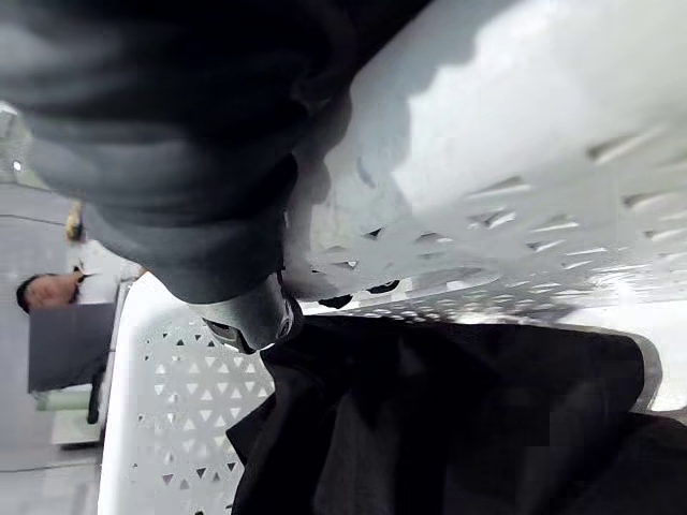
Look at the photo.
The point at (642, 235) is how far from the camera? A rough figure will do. The depth is 7 centimeters.
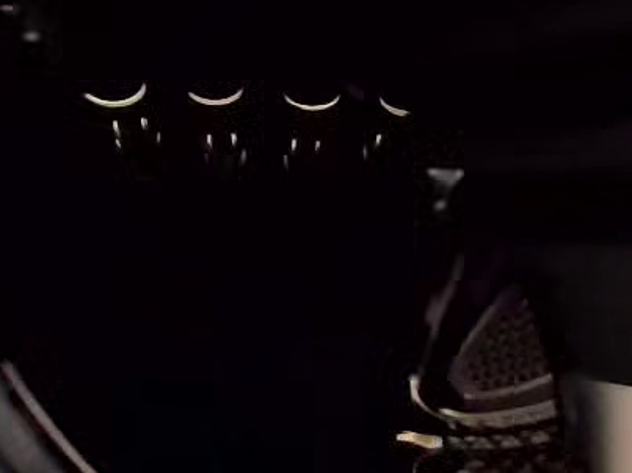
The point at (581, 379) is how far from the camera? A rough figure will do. The depth is 7 centimeters.
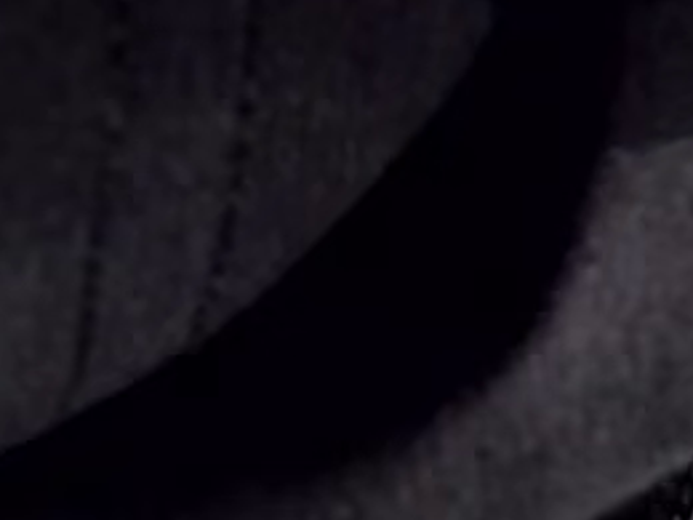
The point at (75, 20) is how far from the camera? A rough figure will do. The depth is 7 centimeters.
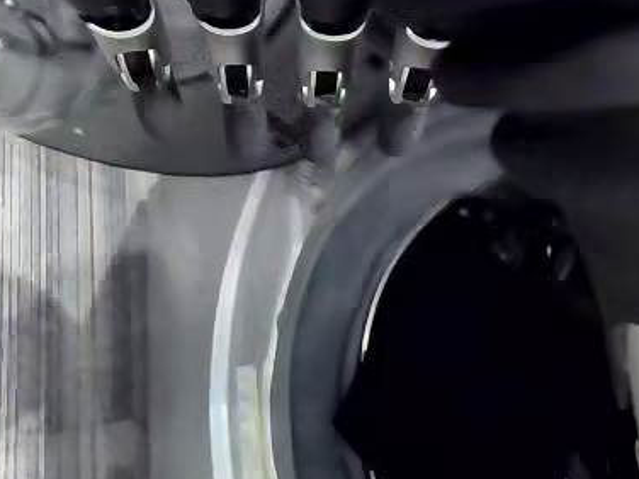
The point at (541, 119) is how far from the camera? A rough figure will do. The depth is 7 centimeters.
